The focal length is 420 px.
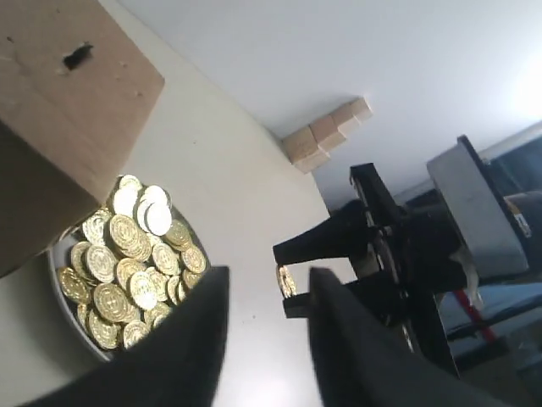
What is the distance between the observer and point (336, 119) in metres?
1.00

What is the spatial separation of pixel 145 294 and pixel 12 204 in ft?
0.58

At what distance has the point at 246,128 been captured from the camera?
0.84 metres

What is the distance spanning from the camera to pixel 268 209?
0.70 m

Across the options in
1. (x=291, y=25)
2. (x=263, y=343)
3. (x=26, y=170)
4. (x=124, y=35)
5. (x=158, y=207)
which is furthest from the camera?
(x=291, y=25)

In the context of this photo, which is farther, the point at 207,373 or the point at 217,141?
the point at 217,141

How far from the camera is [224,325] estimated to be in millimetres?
107

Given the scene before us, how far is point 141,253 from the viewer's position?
379 mm

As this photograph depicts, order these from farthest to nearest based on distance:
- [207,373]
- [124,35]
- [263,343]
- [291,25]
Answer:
[291,25] → [263,343] → [124,35] → [207,373]

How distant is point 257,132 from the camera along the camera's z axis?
34.92 inches

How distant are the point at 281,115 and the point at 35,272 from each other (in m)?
0.73

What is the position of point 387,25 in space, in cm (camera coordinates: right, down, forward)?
(22.9, -30.8, 81.5)

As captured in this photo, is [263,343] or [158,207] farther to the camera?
[263,343]

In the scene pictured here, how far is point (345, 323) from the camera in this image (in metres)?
0.09

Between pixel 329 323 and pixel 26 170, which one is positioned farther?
pixel 26 170

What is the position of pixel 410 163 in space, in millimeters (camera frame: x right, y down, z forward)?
(440, -67, 1305)

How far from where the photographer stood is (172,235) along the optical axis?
42.7cm

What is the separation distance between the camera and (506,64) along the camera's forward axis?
1.01m

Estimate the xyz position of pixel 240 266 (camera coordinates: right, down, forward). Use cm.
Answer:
(-3.7, 10.4, 52.9)

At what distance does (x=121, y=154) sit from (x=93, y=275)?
0.14 metres

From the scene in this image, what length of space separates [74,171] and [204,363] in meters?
0.14

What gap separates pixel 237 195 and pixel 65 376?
1.253ft

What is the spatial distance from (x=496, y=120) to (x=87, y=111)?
1.25 meters
